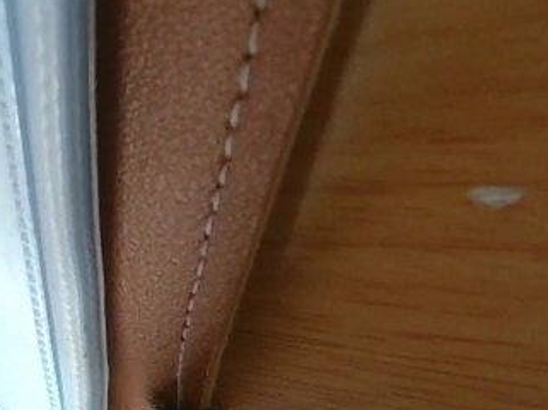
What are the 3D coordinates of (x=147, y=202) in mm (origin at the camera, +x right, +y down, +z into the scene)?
(-12, 0, 64)

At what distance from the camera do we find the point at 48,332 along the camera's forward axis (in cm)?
8.5

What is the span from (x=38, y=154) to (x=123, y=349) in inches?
1.33

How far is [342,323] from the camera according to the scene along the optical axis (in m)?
0.066

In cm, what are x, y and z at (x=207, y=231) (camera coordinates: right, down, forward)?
(-0.6, 0.3, 6.4)

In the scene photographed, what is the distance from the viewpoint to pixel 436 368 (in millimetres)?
65

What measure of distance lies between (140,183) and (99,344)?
3.1 centimetres

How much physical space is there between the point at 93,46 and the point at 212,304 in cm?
3.1

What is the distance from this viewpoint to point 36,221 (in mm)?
69

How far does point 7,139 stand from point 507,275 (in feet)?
0.150

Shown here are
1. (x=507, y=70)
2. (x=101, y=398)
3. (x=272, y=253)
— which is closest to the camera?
(x=507, y=70)

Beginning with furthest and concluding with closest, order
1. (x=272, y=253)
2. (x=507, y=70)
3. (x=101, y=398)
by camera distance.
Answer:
(x=101, y=398) > (x=272, y=253) > (x=507, y=70)

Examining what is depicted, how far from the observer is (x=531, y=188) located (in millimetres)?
46

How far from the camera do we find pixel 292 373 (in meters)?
0.076

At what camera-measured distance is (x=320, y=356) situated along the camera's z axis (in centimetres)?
7.1

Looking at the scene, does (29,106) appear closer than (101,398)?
Yes

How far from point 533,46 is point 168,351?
0.057 m

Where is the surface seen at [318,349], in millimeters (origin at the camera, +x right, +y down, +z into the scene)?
(4, 15, 71)

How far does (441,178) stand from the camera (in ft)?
0.159

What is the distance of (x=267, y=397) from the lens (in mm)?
83

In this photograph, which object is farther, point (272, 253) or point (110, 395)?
point (110, 395)

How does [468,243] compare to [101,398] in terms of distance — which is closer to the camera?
[468,243]
